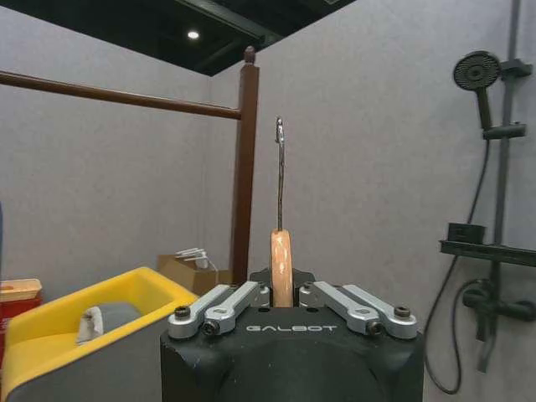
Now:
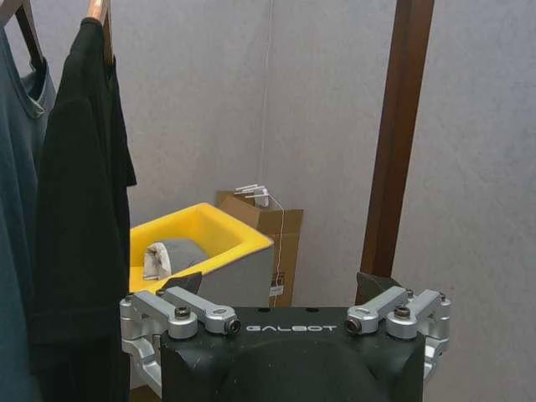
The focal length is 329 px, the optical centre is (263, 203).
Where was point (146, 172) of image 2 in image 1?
[87, 239]
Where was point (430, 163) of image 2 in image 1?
[329, 226]
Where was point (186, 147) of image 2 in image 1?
[128, 215]
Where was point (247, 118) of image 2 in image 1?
[188, 188]
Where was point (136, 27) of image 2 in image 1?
[85, 112]
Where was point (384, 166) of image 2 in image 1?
[234, 232]
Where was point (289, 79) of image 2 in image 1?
[223, 155]
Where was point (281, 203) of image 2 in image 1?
[216, 265]
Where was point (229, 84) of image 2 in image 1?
[171, 159]
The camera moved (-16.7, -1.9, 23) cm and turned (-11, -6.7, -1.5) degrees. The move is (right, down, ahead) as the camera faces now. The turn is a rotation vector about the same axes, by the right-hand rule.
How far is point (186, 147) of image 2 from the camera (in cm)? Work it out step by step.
Same point in image 1: (128, 215)
Lens distortion: small
Corrected for the turn = (128, 215) rotated by (11, 6.7, 1.5) degrees = (170, 149)
Disparity in x = 170 - 186 = -16 px
Pixels from centre = 170 - 263 = -93 px
Depth = (focal length * move right - pixels from centre * move ahead) / disparity = (329 * (-16.7) - (-93) * 23) / (-16) = (-5494.3 - (-2139)) / (-16) = -3355.3 / (-16) = 209.7 cm
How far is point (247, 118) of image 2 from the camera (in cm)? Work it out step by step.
Same point in image 1: (188, 188)
Lens distortion: small
Corrected for the turn = (188, 188) rotated by (11, 6.7, 1.5) degrees = (227, 123)
Disparity in x = 227 - 247 = -20 px
Pixels from centre = 227 - 263 = -36 px
Depth = (focal length * move right - pixels from centre * move ahead) / disparity = (329 * (-16.7) - (-36) * 23) / (-20) = (-5494.3 - (-828)) / (-20) = -4666.3 / (-20) = 233.3 cm
